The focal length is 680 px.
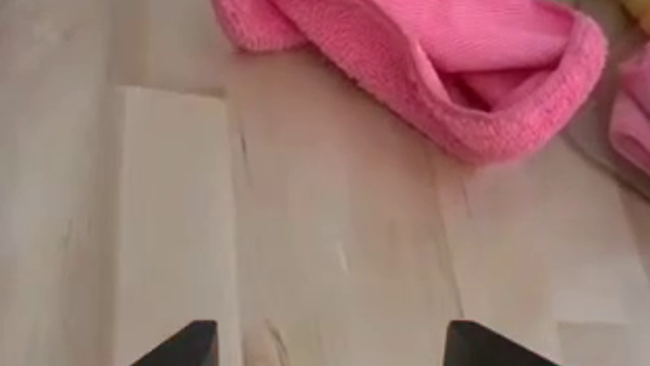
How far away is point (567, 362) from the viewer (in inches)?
10.88

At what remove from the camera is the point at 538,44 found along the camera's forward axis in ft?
0.96

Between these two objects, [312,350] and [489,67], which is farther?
[489,67]

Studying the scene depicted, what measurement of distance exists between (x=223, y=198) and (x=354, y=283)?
0.188 ft

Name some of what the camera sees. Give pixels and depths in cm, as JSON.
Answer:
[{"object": "crumpled pink towel", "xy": [420, 30], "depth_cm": 28.0}]

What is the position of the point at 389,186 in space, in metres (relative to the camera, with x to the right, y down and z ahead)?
(0.026, 0.002, 0.279)

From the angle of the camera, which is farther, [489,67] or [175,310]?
[489,67]

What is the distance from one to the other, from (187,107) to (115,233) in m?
0.06

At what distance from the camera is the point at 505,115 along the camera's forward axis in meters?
0.27

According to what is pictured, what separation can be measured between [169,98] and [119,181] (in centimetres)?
4.2

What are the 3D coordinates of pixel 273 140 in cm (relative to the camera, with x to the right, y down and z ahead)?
(-2.1, -1.6, 26.4)

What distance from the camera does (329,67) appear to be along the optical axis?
29.6 centimetres

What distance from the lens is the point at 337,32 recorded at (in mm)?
270

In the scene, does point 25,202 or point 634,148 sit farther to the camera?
point 634,148

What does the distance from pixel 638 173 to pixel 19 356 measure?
0.31 m

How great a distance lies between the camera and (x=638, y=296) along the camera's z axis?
0.31 metres

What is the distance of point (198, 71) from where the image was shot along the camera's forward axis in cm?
26.4

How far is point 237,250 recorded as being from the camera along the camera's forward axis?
0.23m
